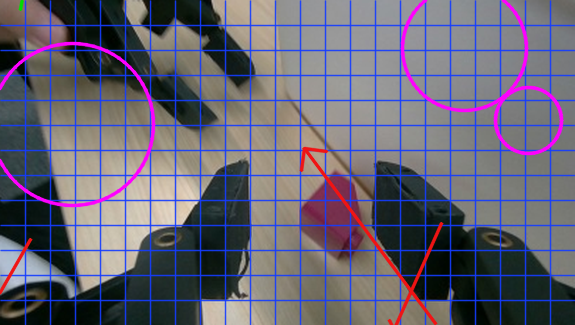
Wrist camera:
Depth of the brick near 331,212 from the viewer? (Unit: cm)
16.1
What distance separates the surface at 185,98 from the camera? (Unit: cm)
18.2
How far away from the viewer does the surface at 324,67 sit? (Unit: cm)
16.4
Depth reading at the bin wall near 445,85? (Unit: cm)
10.0
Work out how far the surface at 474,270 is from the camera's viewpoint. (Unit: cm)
6.2
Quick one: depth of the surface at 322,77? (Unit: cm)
17.0
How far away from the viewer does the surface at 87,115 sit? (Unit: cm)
24.3
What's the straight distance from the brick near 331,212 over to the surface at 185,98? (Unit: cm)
10.7
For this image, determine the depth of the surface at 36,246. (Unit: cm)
25.1
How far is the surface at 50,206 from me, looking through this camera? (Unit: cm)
27.8
